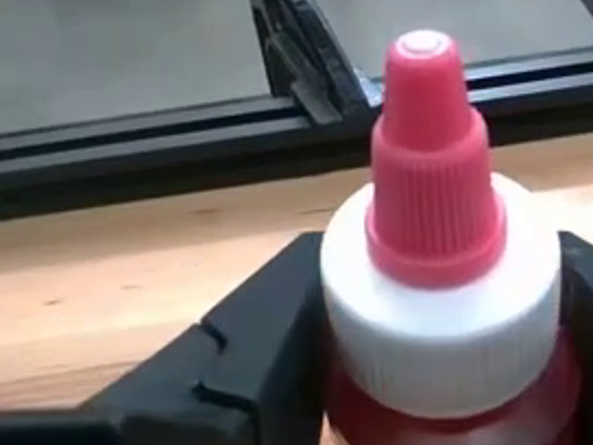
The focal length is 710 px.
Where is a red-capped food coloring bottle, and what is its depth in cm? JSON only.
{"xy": [454, 376], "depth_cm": 7.2}
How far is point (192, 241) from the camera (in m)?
0.219
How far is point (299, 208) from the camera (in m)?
0.227
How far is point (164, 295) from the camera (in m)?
0.203
